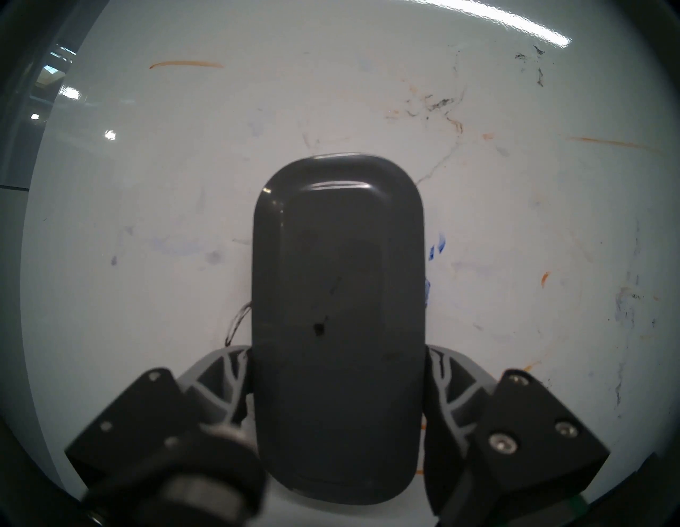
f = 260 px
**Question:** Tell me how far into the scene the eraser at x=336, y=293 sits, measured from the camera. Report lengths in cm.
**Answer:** 8.8 cm

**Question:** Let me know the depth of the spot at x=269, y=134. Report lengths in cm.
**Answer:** 10.9 cm

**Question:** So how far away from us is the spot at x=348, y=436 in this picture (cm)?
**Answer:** 8.7 cm

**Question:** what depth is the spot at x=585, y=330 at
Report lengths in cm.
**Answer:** 10.0 cm

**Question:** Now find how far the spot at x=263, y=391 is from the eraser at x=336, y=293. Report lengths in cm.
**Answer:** 4.7 cm

